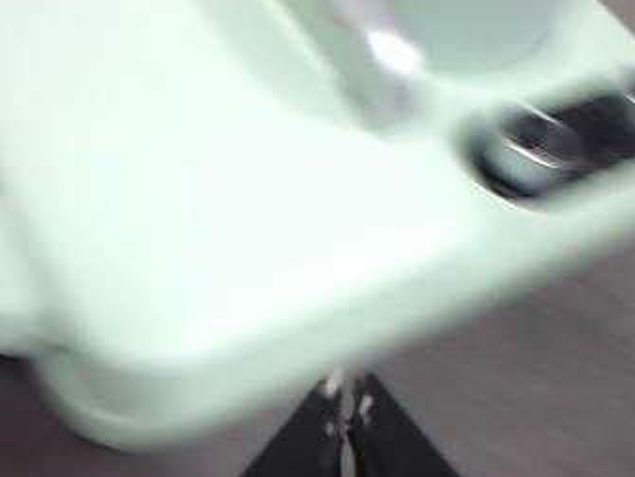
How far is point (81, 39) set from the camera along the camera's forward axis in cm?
33.6

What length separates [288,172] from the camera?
1.039 ft

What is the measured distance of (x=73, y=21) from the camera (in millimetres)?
341

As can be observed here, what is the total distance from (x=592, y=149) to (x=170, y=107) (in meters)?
0.198

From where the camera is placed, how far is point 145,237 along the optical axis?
28.7 centimetres

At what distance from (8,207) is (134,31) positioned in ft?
0.314

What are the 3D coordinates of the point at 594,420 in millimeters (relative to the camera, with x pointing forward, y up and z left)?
(386, -81, -123)

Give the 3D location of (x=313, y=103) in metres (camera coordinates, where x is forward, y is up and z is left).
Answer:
(0.340, 0.053, 0.002)

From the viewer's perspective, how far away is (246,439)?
349 mm

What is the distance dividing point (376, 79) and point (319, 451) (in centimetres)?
23.6

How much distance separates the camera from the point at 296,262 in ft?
0.963

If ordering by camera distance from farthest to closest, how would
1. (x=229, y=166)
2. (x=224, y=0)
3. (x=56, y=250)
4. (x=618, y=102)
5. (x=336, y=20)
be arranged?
(x=618, y=102)
(x=224, y=0)
(x=336, y=20)
(x=229, y=166)
(x=56, y=250)

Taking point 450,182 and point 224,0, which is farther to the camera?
point 224,0

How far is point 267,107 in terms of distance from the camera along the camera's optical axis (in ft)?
1.096

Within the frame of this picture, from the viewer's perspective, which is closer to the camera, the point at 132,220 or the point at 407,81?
the point at 132,220

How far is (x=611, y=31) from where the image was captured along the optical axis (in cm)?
46.4

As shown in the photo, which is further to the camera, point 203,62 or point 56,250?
point 203,62

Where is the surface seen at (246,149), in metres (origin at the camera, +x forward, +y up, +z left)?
(0.319, 0.033, 0.026)

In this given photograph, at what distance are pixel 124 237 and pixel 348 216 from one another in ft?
0.255

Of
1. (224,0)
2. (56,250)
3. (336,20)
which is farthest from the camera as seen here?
(224,0)

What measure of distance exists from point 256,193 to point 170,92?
0.186 feet

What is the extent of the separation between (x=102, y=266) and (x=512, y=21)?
22.1 cm

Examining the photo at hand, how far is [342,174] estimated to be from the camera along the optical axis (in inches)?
12.63
